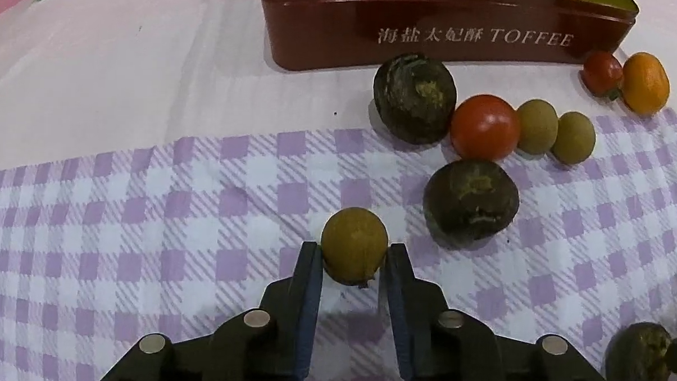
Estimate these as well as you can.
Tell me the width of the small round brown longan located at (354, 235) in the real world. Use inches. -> 0.9in
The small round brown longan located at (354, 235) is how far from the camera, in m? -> 0.114m
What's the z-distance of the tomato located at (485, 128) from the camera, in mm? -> 131mm
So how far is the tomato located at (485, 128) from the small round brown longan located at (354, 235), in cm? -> 6.7cm
